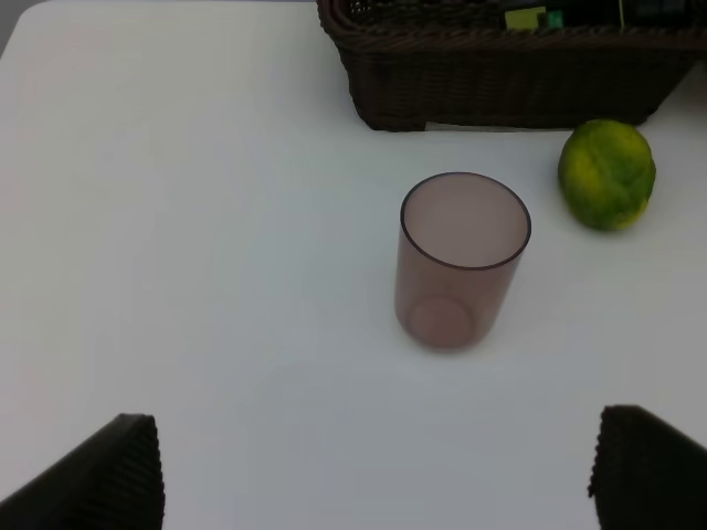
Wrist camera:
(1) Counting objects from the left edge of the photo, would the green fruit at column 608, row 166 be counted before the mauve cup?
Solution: No
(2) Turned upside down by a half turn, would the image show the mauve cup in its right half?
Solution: No
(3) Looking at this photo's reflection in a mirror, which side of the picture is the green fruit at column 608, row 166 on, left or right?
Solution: Left
